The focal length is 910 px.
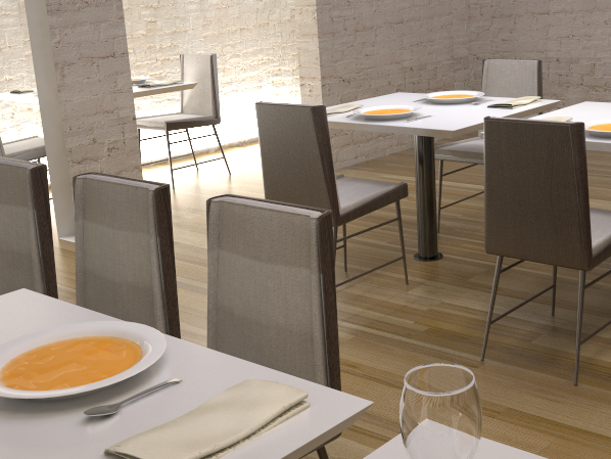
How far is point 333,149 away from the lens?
6.78m

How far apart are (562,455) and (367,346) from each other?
3.48 ft

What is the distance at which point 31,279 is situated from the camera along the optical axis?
2.80m

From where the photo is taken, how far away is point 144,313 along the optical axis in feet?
7.94

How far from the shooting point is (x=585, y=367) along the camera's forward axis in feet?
10.5

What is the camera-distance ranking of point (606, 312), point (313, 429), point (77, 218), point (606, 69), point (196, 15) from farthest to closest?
point (196, 15) > point (606, 69) > point (606, 312) > point (77, 218) > point (313, 429)

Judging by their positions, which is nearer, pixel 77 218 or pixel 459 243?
pixel 77 218

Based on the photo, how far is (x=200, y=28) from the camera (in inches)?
300

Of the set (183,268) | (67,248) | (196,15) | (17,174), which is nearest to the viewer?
(17,174)

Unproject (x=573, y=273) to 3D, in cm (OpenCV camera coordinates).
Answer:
(126, 21, 417)

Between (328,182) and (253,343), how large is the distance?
166 cm

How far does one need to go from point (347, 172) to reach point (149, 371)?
5.21 m

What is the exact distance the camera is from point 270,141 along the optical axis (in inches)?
151

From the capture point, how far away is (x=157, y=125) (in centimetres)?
648

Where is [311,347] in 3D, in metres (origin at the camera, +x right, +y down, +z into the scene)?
(0.01, 0.26, 2.01)

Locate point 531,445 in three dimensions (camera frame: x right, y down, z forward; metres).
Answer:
(0.68, 0.65, 2.70)

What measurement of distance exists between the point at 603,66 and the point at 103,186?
5.58 metres

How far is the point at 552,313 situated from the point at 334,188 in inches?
40.8

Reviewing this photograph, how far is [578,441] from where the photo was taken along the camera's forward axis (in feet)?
8.87

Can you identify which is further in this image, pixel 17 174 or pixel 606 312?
pixel 606 312

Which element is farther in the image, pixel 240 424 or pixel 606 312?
pixel 606 312

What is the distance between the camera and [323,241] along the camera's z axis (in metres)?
1.94

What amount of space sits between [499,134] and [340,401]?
6.03ft
